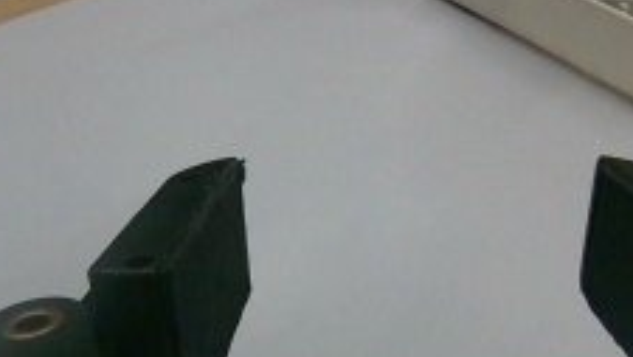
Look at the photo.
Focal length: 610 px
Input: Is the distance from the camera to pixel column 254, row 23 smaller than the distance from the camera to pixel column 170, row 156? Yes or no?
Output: no
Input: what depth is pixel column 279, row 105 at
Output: ~13.9 in
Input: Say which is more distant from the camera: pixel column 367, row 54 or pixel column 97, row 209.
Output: pixel column 367, row 54
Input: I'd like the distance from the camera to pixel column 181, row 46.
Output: ~15.5 in
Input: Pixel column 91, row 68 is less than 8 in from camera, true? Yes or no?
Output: no
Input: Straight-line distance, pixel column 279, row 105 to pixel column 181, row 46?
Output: ~3.3 in
